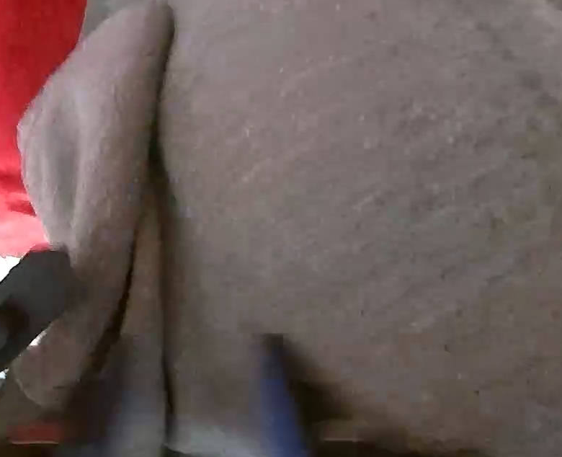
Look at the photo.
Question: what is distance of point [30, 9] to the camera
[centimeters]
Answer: 23.5

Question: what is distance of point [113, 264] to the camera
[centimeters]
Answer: 12.9

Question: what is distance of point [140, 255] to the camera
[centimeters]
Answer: 13.3

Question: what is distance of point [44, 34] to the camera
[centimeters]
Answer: 25.9

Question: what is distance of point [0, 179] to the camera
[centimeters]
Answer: 38.0

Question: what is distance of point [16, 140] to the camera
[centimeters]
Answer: 34.5

